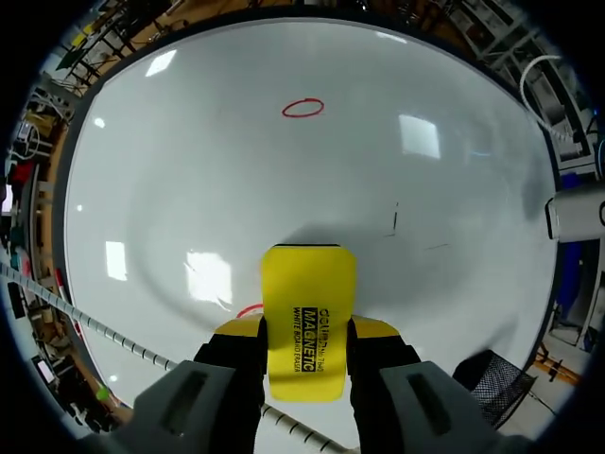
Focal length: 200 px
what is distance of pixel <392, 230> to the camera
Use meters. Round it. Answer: 0.13 m
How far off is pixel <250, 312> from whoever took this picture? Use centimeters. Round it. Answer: 13 cm
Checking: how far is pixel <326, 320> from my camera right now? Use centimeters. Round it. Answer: 9 cm
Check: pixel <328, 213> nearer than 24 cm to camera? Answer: yes
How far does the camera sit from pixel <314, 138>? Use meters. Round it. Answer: 0.13 m
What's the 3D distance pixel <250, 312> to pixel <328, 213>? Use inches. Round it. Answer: 4 in
